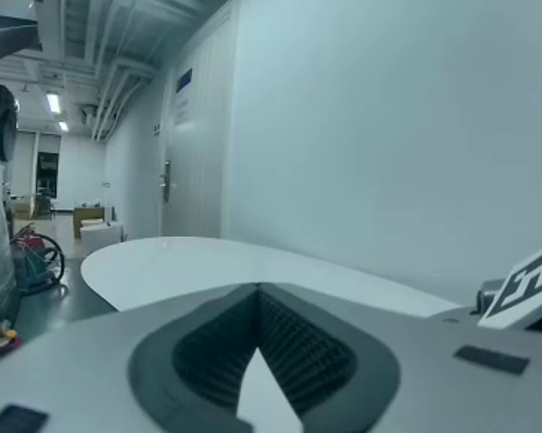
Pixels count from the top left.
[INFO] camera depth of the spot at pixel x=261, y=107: 79.9 cm
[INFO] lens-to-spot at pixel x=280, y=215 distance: 79.0 cm
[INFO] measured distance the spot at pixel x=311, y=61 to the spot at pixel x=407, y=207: 53.8 cm
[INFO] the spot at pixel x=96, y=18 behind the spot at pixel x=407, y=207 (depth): 40.0 cm
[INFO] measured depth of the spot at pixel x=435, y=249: 47.2 cm
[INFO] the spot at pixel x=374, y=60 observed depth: 50.0 cm
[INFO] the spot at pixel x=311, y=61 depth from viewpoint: 62.9 cm
